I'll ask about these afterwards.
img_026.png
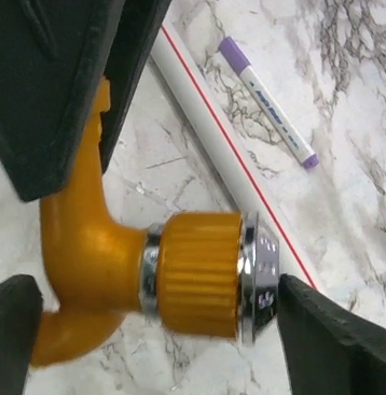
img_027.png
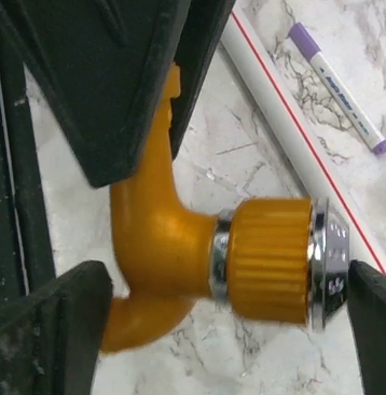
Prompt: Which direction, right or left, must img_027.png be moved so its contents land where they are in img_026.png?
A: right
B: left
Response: B: left

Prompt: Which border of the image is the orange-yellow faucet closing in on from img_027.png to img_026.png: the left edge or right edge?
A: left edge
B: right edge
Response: A: left edge

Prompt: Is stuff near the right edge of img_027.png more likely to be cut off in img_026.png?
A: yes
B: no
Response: B: no

